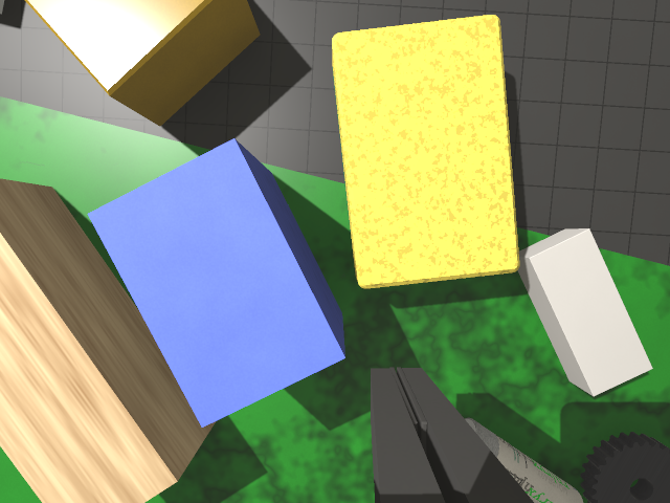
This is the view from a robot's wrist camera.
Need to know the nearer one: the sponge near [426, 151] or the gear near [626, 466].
sponge
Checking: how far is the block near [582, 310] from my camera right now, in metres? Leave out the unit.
0.152
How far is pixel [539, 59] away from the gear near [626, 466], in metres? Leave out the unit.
0.211
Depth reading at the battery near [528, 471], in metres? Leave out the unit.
0.157
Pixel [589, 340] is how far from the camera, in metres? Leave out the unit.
0.153
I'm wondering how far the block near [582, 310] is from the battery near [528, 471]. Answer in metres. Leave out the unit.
0.082
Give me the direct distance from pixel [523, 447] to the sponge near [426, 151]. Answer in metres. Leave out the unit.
0.164
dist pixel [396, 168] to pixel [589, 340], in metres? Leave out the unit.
0.123
